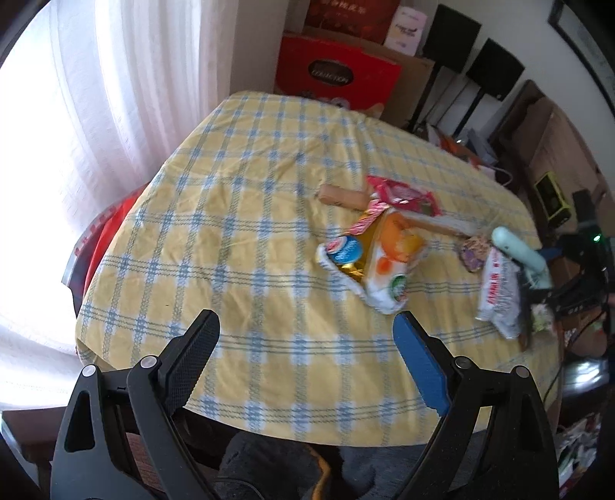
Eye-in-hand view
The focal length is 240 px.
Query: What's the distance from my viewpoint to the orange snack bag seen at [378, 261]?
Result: 0.150 meters
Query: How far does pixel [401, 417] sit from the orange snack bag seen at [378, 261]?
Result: 0.114 meters
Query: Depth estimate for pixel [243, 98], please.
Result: 0.298 meters
